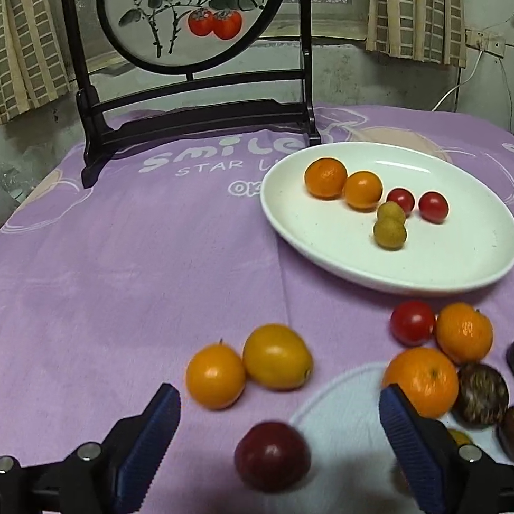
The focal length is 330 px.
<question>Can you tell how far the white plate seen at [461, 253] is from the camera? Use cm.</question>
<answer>Approx. 26.1 centimeters.</answer>
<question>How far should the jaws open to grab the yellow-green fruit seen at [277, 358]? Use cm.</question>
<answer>Approx. 3.9 centimeters.</answer>
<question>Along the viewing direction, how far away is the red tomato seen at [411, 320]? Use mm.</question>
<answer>Approx. 194 millimeters.</answer>
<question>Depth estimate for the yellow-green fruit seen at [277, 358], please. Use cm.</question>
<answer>Approx. 17.6 centimeters.</answer>
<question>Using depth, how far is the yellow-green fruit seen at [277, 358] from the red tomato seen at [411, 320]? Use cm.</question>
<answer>Approx. 8.9 centimeters.</answer>
